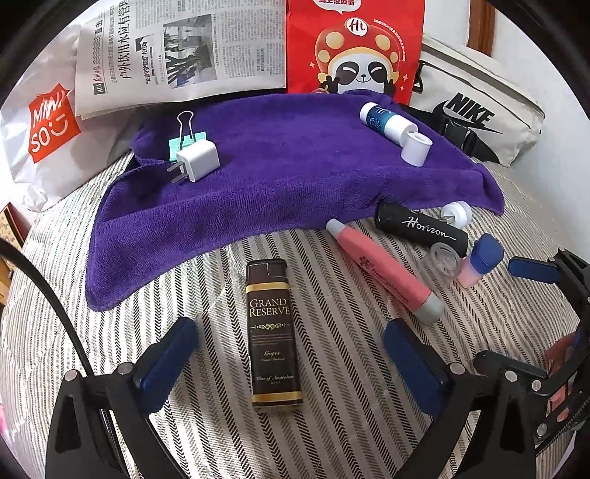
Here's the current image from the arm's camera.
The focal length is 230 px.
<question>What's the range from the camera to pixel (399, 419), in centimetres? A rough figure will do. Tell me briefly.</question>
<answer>The range from the camera to pixel (399, 419) is 8 centimetres.</answer>
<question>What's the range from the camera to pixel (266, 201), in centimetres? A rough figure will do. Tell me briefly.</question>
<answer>The range from the camera to pixel (266, 201) is 12 centimetres.</answer>
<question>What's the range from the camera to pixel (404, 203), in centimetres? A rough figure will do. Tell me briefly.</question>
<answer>The range from the camera to pixel (404, 203) is 15 centimetres.</answer>
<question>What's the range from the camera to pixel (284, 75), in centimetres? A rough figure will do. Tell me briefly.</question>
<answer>The range from the camera to pixel (284, 75) is 23 centimetres.</answer>
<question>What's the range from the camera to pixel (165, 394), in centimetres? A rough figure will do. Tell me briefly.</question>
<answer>The range from the camera to pixel (165, 394) is 7 centimetres.</answer>
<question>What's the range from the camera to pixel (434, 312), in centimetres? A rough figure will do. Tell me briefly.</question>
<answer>The range from the camera to pixel (434, 312) is 10 centimetres.</answer>
